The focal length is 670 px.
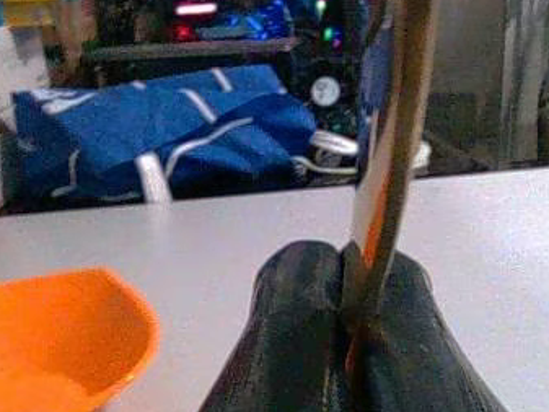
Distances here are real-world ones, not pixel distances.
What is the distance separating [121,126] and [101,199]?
0.308 ft

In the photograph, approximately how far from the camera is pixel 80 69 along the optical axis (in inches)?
45.70

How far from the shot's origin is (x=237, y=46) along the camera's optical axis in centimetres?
110.1

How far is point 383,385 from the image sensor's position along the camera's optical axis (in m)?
0.066

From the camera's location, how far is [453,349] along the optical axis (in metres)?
0.071

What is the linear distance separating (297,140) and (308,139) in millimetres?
20

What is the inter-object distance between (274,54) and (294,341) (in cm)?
104.5

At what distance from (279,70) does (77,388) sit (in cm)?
74.6

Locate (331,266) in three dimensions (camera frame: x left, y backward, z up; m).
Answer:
(-0.007, -0.085, -0.008)

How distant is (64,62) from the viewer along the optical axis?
1.141 m

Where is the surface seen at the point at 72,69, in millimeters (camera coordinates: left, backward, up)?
(346, -1152, 234)

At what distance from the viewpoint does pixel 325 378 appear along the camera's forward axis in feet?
0.214

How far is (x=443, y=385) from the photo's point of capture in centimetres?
6.5

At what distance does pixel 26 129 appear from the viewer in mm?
815

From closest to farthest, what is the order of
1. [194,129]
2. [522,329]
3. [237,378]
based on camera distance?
[237,378] < [522,329] < [194,129]

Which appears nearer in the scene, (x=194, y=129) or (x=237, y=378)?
(x=237, y=378)

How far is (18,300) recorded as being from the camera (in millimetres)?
461

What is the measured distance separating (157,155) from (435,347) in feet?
2.384

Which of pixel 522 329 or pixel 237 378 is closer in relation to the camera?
pixel 237 378

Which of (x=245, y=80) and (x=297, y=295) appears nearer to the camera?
(x=297, y=295)

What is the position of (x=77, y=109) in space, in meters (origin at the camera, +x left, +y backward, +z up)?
(0.229, -0.782, 0.112)

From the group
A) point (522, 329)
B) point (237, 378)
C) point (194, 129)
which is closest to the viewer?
point (237, 378)
